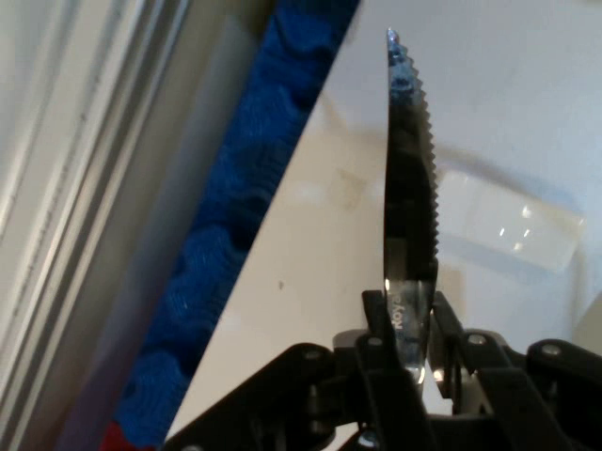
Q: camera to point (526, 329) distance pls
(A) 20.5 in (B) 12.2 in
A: B
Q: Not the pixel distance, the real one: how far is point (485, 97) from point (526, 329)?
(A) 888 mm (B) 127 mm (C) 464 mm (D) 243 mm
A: B
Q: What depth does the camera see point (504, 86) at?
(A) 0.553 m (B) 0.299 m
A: B
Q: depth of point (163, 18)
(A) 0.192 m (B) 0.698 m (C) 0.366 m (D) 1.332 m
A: C
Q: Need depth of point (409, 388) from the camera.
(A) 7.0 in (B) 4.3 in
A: B
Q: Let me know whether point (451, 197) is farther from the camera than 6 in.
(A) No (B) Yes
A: B
